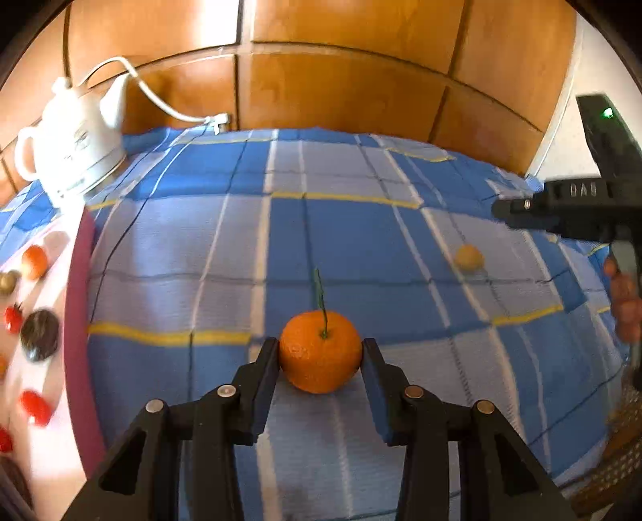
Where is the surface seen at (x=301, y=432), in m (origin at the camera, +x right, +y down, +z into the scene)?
(-0.009, 0.078, 0.108)

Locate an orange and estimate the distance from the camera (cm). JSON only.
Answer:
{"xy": [321, 352], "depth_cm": 10.2}

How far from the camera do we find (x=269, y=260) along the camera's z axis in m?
0.182

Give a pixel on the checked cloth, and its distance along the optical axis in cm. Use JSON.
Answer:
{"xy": [362, 241], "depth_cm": 20.9}

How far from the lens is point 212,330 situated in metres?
0.139

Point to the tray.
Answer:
(78, 321)

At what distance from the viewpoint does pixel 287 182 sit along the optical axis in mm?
252

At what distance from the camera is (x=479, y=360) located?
0.145 m

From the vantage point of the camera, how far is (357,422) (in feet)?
0.380

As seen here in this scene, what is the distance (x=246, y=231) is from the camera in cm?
19.9

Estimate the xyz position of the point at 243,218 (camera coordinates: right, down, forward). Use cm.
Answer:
(-6.7, -5.4, 20.8)

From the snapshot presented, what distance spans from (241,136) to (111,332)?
1.115 feet

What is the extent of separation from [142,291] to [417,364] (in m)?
0.196

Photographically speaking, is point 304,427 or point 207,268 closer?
point 304,427

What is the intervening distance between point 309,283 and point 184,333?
92 mm

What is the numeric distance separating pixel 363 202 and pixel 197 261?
0.173 meters

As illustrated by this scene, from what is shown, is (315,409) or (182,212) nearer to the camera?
(315,409)

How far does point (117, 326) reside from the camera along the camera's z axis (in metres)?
0.124

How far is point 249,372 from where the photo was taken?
0.283 ft

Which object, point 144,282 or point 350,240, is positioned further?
point 350,240
